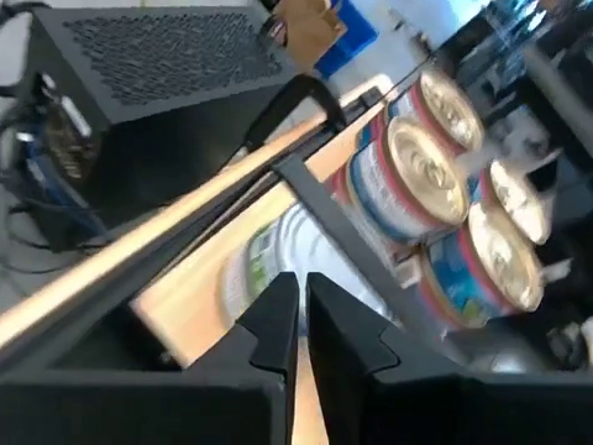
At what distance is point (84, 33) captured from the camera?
66.6 centimetres

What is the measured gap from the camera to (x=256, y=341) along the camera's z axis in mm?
68

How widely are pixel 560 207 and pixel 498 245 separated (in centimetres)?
63.7

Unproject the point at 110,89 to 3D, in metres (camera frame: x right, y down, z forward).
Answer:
(-0.312, -0.223, 0.647)

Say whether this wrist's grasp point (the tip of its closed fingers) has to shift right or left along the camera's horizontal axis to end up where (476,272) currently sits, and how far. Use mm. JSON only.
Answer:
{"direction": "right", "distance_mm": 121}

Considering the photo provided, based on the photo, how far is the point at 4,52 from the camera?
1109mm

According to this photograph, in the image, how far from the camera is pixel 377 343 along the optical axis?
0.069 metres

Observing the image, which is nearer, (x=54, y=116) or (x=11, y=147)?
(x=54, y=116)

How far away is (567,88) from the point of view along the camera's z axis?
31.10 inches

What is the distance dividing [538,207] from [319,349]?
0.380 meters

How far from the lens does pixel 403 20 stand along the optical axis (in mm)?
3619

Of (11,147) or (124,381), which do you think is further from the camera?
(11,147)

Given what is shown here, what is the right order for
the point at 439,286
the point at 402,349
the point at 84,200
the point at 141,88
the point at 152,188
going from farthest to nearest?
the point at 152,188 > the point at 84,200 > the point at 141,88 > the point at 439,286 > the point at 402,349

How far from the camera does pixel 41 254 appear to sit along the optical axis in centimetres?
93.0

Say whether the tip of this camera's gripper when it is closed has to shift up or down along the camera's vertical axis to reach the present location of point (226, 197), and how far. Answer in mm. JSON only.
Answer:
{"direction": "up", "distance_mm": 40}

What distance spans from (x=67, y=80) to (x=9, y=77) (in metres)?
0.666

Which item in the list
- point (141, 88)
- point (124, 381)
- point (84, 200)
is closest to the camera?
point (124, 381)

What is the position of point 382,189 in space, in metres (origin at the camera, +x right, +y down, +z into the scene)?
(0.057, -0.022, 0.274)

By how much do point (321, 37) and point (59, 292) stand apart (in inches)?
75.02

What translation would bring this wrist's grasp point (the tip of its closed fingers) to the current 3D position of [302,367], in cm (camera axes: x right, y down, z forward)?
(0.2, 6.9, 13.7)

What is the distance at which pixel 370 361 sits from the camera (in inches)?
2.48

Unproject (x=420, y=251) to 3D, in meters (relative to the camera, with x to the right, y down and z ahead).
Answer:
(0.093, 0.022, 0.313)

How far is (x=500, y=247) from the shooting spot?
0.306 m

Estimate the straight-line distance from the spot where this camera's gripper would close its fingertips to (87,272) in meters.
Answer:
0.172

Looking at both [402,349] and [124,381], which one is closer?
[124,381]

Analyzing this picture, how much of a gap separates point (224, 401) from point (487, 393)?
0.074 feet

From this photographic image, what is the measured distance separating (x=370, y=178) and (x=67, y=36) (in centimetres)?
63.3
